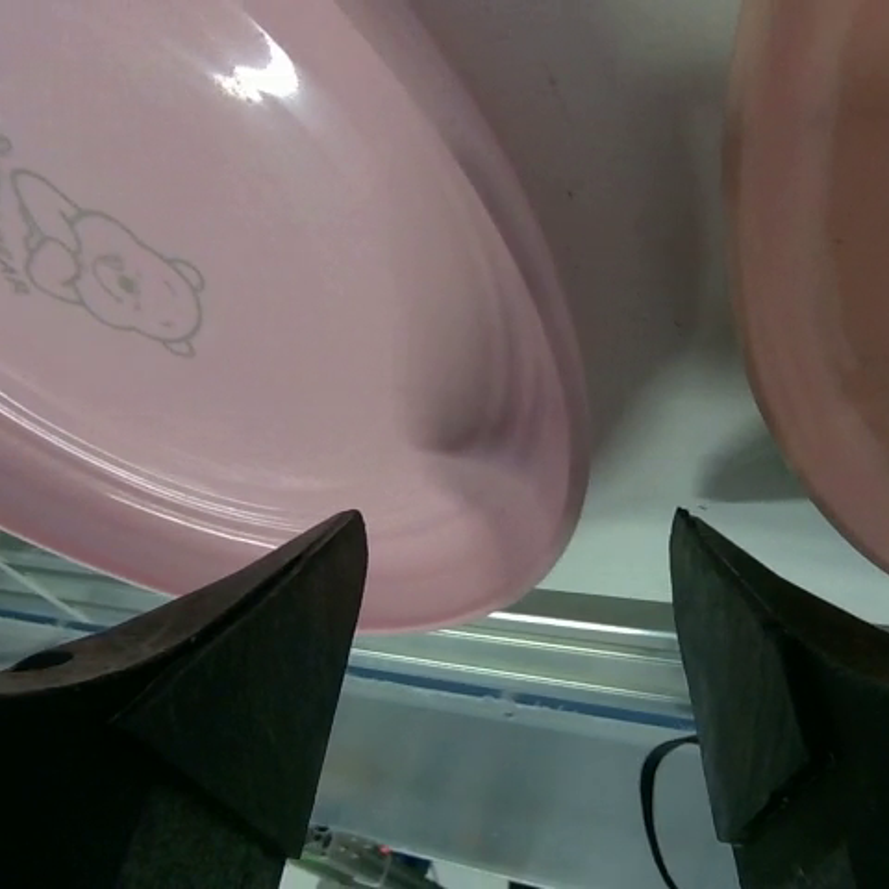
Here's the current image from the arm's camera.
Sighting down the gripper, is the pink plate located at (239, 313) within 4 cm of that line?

no

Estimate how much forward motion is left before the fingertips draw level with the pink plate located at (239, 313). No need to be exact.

I'd say 3 cm.

